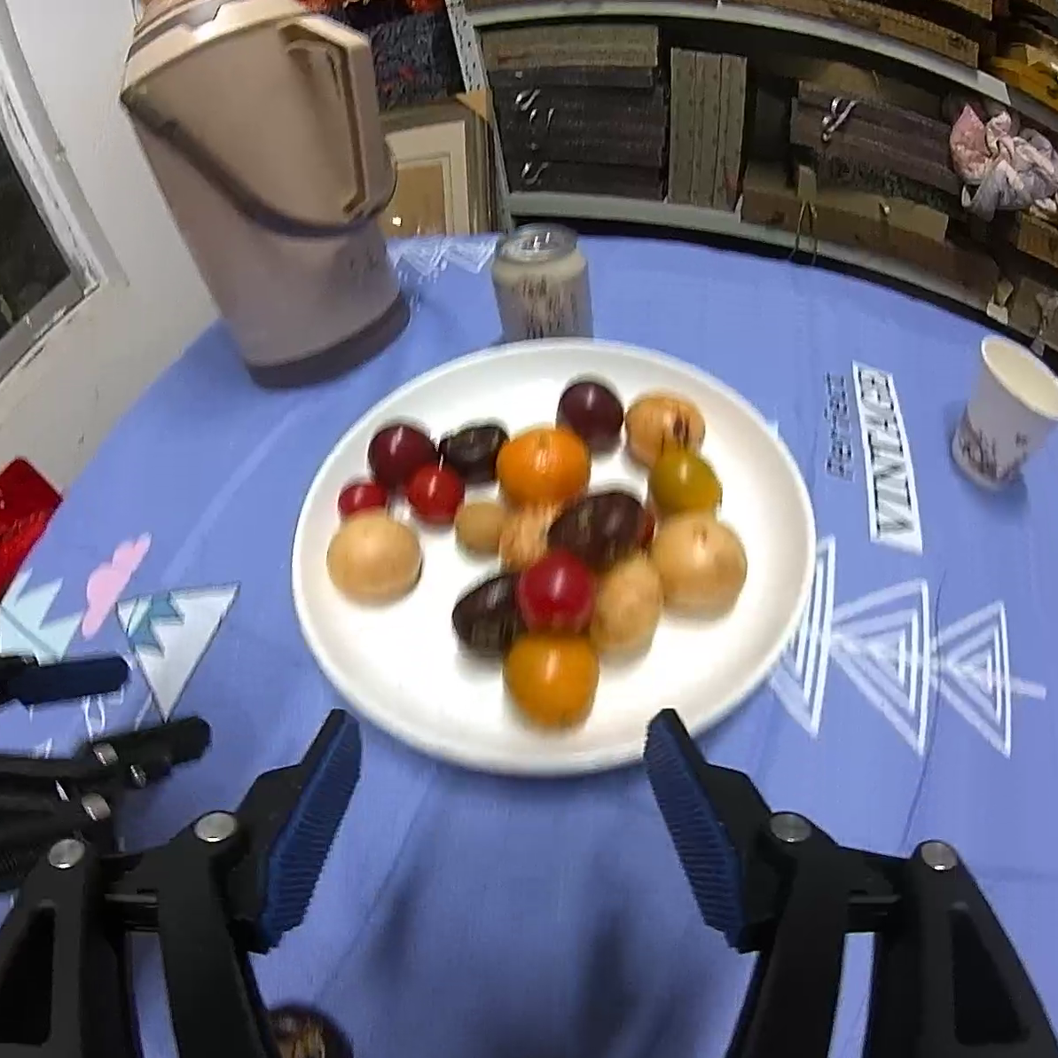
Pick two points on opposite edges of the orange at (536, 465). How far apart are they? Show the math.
True span ≈ 4.6 cm
Opposite edges: (496, 467), (590, 463)
Apparent span = sqrt((590 - 496)^2 + (467 - 463)^2) = 94 px
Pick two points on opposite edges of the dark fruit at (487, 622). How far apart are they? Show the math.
True span ≈ 3.0 cm
Opposite edges: (483, 581), (492, 656)
Apparent span = sqrt((492 - 483)^2 + (656 - 581)^2) = 76 px
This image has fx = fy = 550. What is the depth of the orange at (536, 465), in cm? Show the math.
Distance from the camera = focal length * true span / apparent span = 550 * 4.6 / 94 = 26.9 cm
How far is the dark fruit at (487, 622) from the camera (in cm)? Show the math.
Distance from the camera = focal length * true span / apparent span = 550 * 3.0 / 76 = 21.7 cm
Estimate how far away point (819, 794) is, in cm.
19.2
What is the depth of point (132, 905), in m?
0.059
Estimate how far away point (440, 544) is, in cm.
28.3
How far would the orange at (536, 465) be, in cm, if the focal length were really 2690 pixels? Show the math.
Distance from the camera = focal length * true span / apparent span = 2690 * 4.6 / 94 = 131.6 cm
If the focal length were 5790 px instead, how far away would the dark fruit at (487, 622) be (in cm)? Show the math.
Distance from the camera = focal length * true span / apparent span = 5790 * 3.0 / 76 = 228.6 cm
